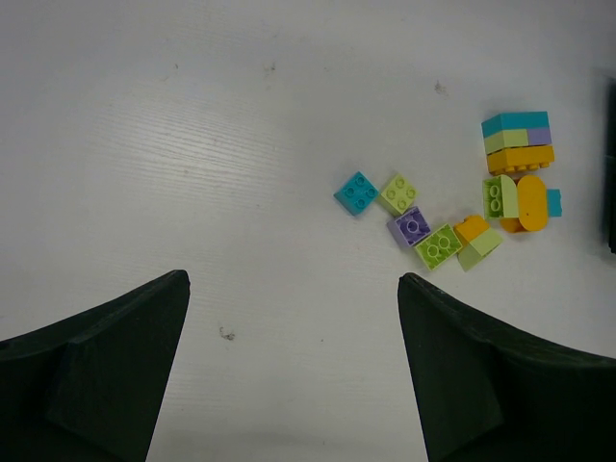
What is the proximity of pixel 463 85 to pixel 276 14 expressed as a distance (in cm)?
22.5

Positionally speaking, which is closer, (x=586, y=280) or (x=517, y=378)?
(x=517, y=378)

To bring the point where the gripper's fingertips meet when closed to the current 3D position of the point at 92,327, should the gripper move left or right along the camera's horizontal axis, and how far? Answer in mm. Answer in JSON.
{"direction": "left", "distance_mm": 45}

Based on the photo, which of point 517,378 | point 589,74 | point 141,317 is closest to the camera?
point 517,378

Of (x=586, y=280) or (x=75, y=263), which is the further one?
(x=586, y=280)

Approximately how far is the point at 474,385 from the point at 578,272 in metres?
0.477

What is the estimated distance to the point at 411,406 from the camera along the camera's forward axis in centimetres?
39.5

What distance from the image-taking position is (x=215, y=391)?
0.353m

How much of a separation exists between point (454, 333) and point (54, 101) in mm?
391

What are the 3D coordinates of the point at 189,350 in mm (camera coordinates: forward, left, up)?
(350, 107, -107)

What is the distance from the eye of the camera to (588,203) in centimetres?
46.2

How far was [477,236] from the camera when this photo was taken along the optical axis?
385 millimetres

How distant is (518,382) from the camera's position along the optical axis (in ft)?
0.208

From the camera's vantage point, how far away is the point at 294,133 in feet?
1.266

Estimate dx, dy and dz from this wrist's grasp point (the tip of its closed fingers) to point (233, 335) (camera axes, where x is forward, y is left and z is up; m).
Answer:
(0.211, 0.062, -0.078)

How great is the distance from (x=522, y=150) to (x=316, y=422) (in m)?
0.362

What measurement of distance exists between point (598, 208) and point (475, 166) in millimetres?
180

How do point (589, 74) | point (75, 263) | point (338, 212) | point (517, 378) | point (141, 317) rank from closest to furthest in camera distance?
point (517, 378)
point (141, 317)
point (75, 263)
point (338, 212)
point (589, 74)

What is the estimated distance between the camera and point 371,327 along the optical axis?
1.281ft

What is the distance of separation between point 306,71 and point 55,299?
32.5 cm

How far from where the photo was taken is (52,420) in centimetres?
7.1

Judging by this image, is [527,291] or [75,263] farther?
[527,291]

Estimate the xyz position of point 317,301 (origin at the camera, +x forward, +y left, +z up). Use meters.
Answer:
(0.380, -0.013, -0.065)

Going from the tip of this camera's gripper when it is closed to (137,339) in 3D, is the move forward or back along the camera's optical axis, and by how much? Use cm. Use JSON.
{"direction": "back", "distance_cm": 4.4}

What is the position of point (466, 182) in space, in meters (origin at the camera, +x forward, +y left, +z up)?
(0.426, -0.184, 0.062)

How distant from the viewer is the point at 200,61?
37.0 cm

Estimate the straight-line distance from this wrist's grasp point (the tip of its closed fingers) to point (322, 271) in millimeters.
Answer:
236
